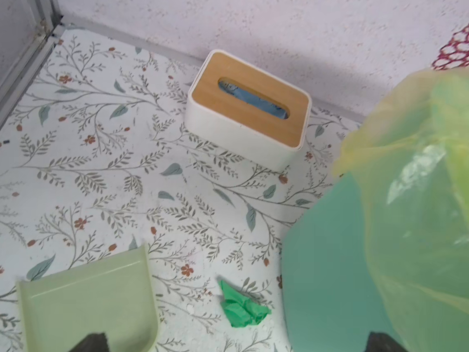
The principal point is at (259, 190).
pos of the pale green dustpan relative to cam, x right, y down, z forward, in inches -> (-6.1, 4.4, 12.1)
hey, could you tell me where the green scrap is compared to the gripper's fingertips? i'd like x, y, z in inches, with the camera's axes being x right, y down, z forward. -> (0.4, 3.4, 9.5)
